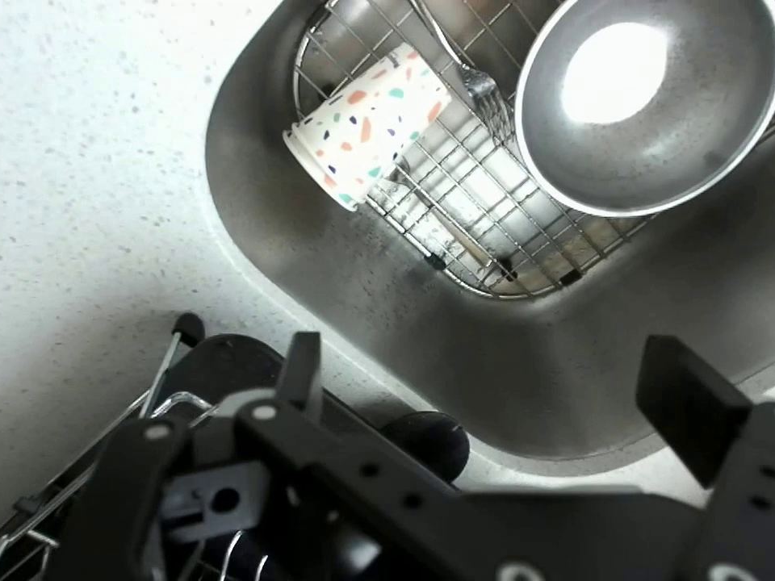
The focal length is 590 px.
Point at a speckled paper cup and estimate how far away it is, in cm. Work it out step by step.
Pixel: (373, 125)
Edge pixels: (312, 176), (438, 77)
Apparent size = √((438 − 312)² + (176 − 77)²) = 160 px
Physical size ≈ 12.1 cm
Distance from the camera = focal length × physical size ÷ apparent size = 590 × 12.1 ÷ 160 = 44.6 cm
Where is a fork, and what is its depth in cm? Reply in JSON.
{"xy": [486, 97], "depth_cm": 51.5}
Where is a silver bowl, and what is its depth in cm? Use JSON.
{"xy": [648, 153], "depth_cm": 50.5}
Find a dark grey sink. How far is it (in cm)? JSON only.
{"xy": [373, 282], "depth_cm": 50.5}
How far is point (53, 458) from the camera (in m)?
0.453
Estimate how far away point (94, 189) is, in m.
0.332
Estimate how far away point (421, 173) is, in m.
0.564
